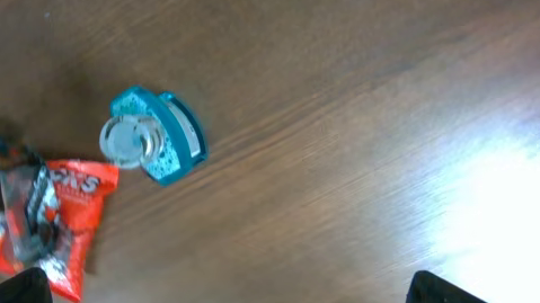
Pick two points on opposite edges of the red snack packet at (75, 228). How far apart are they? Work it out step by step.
Actual size ~ 15.3 cm
Opposite edges: (67, 299), (83, 161)
Size in the image = sqrt((83 - 67)**2 + (299 - 161)**2) = 139 px
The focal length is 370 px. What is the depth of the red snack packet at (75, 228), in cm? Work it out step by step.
Distance = focal length * actual size / size in the image = 370 * 15.3 / 139 = 40.7 cm
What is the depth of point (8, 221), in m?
0.34
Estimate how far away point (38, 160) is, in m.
0.36
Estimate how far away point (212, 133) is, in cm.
38.5
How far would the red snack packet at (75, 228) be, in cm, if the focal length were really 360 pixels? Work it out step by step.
Distance = focal length * actual size / size in the image = 360 * 15.3 / 139 = 39.6 cm
